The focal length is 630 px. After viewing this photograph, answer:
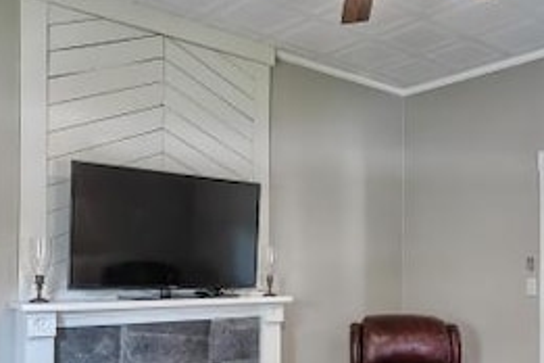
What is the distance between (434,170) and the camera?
5.27 m

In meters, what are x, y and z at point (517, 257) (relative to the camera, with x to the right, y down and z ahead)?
(1.86, 0.57, 4.53)

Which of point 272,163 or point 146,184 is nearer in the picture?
point 146,184

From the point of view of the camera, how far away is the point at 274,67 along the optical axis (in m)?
4.86

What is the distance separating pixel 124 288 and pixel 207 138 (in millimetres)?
1167

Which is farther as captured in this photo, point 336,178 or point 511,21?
point 336,178

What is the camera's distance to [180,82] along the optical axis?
435cm

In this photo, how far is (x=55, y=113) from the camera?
391 cm

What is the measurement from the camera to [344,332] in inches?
195

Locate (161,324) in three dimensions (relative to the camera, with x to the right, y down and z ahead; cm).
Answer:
(-67, 89, 390)

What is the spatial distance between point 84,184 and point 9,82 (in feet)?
2.22

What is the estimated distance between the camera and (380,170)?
17.7 ft

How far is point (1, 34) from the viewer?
3811mm

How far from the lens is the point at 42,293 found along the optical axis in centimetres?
365

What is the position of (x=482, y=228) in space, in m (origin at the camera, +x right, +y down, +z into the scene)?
(1.67, 0.37, 4.82)

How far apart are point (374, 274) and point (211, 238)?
1687mm

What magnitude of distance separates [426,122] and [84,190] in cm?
297

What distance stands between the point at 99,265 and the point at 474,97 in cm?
313

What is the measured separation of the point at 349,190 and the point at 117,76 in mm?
1989

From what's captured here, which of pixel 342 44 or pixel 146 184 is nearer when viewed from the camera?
pixel 146 184

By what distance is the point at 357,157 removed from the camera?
5241 mm
